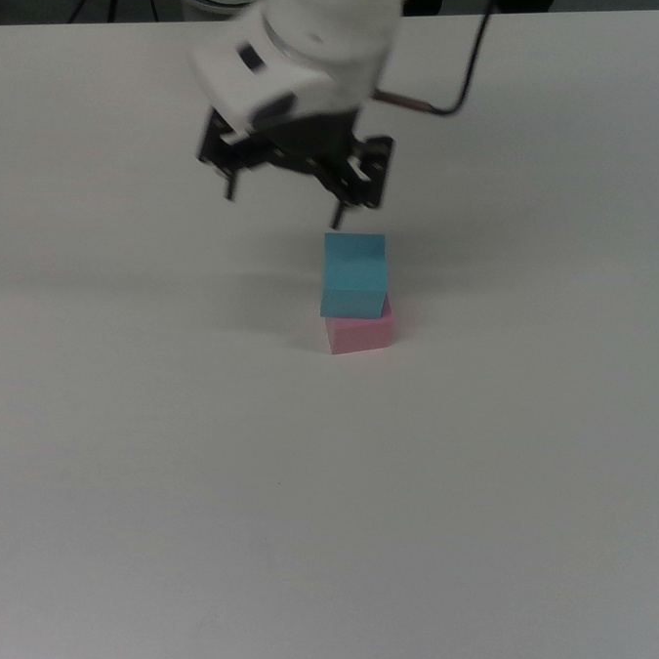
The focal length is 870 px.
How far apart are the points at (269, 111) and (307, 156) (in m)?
0.106
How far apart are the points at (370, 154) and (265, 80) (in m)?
0.143
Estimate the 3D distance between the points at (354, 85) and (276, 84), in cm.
5.5
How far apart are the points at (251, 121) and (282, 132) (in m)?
0.062
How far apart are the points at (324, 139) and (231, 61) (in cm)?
9.6
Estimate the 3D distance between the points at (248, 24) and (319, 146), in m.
0.103
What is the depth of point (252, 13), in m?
0.549
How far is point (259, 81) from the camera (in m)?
0.534
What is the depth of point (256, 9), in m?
0.550
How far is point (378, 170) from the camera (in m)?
0.657
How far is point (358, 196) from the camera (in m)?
0.697
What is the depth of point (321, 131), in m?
0.602
